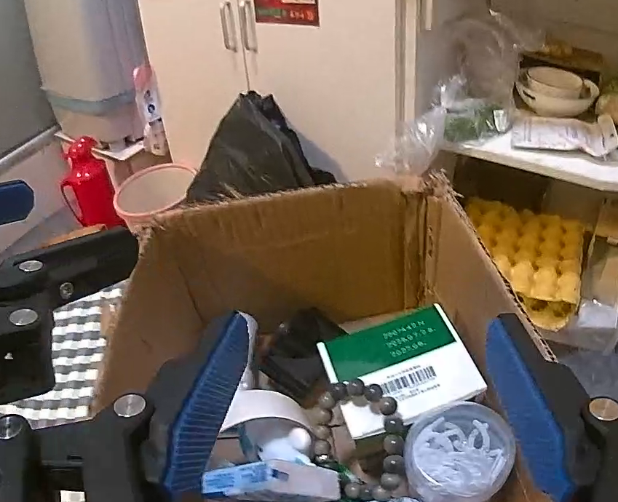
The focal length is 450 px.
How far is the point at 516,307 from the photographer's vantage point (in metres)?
0.223

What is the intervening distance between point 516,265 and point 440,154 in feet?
0.977

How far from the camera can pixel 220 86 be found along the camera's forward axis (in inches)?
36.07

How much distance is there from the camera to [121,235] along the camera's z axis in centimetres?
14.5

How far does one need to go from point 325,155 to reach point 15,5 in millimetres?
1186

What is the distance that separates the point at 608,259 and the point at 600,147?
38.1cm

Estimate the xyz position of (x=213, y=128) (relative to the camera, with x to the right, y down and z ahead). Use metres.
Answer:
(-0.228, -0.281, 1.012)

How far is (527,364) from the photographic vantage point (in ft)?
0.310

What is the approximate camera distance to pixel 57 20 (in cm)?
97.9

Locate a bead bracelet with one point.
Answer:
(373, 395)

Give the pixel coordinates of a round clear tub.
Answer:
[460, 447]

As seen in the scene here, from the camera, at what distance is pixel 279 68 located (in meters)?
0.793

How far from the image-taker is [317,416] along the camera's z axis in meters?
0.279

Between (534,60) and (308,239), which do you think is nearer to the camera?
(308,239)

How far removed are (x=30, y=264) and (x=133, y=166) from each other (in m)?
1.190

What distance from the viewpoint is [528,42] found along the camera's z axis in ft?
2.096

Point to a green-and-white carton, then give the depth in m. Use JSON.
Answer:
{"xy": [405, 360], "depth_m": 0.284}

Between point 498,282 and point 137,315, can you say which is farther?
point 137,315

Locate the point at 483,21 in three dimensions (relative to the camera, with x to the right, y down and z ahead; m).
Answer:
(0.291, -0.388, 0.651)

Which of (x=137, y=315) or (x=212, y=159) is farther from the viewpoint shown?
(x=212, y=159)
